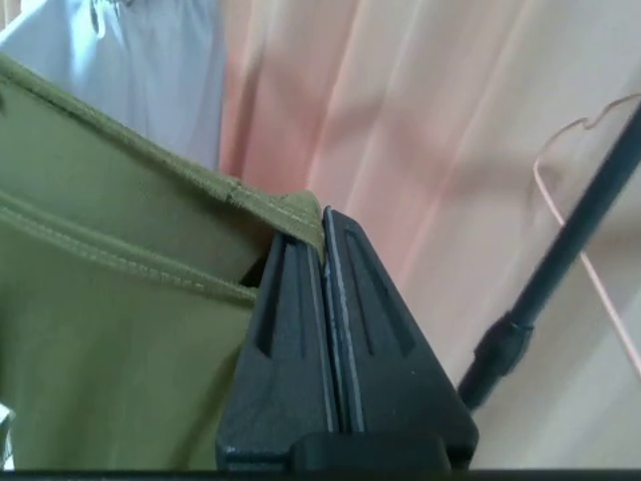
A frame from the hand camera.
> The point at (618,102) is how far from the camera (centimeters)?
Depth: 43.0 centimeters.
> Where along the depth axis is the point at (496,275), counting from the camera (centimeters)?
It's roughly 53.0 centimeters from the lens.
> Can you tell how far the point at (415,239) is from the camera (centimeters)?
Maybe 54.4 centimeters.
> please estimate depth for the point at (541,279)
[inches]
I'd say 12.8 inches.
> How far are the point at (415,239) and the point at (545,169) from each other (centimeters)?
~15.8 centimeters
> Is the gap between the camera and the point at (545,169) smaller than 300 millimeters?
no
